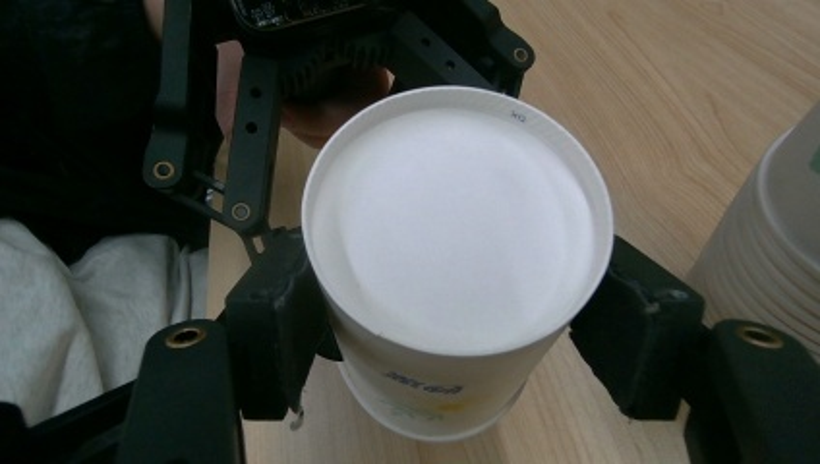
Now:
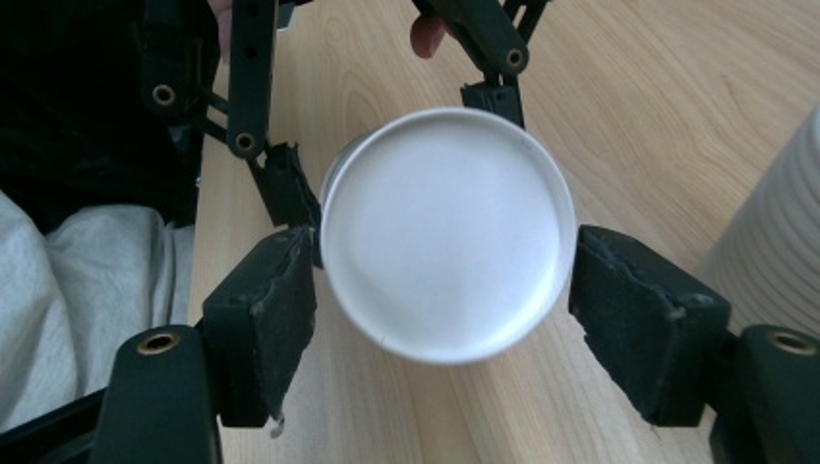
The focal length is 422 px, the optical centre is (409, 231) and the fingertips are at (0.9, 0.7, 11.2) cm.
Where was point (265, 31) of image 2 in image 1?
[268, 111]
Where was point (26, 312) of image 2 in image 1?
[51, 347]
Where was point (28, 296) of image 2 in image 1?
[53, 331]
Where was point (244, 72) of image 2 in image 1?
[244, 146]
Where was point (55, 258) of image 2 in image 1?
[78, 290]
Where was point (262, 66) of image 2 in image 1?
[262, 142]
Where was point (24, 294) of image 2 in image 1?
[50, 329]
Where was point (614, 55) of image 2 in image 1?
[602, 74]
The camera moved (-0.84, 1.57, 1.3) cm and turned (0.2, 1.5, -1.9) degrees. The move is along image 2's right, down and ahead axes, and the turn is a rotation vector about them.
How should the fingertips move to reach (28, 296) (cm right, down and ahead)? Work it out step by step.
Match in image 1: (53, 331)
Lens distortion: small
Without the rotation = (53, 331) rotated by (-0.2, -1.5, 1.9) degrees = (30, 323)
Shift in y = 323 - 296 = 27 px
Pixels from centre = 323 - 231 = 92 px
Depth = (focal length * move down - pixels from centre * move ahead) / shift = (422 * 1.57 - 92 * 1.3) / 27 = (662.54 - 119.6) / 27 = 542.94 / 27 = 20.1 cm
Right of the camera ≈ -18.4 cm
Down from the camera ≈ 3.1 cm
From the fingertips = (right, down, depth) - fingertips = (-18.4, 3.1, 20.1) - (0.9, 0.7, 11.2) = (-19.3, 2.4, 8.9) cm
If I closed now, would that point be between the fingertips? no
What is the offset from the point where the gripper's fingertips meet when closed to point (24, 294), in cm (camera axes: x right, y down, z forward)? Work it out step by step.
Match in image 1: (50, 329)
Lens distortion: small
Without the rotation = (50, 329) rotated by (-0.2, -1.5, 1.9) degrees = (27, 320)
Shift in y = 320 - 294 = 26 px
Pixels from centre = 320 - 231 = 89 px
Depth = (focal length * move down - pixels from centre * move ahead) / shift = (422 * 1.57 - 89 * 1.3) / 26 = (662.54 - 115.7) / 26 = 546.84 / 26 = 21.0 cm
Right of the camera ≈ -19.4 cm
Down from the camera ≈ 3.2 cm
From the fingertips = (right, down, depth) - fingertips = (-19.4, 3.2, 21.0) - (0.9, 0.7, 11.2) = (-20.3, 2.5, 9.8) cm
If I closed now, would that point be between the fingertips? no
